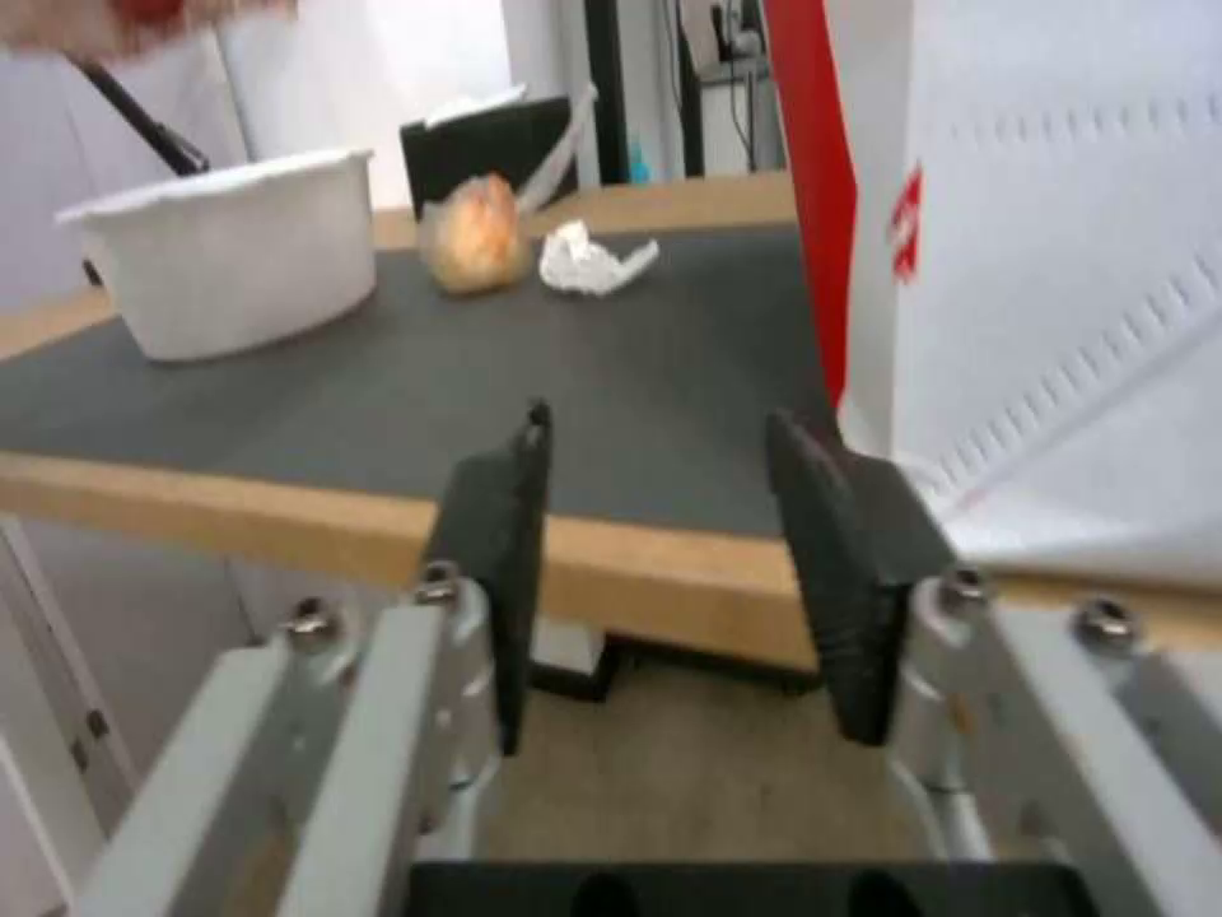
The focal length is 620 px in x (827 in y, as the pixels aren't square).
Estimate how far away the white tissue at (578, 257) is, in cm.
49.1
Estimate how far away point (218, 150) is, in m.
1.097
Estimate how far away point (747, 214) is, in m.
0.636
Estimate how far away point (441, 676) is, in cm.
7.3
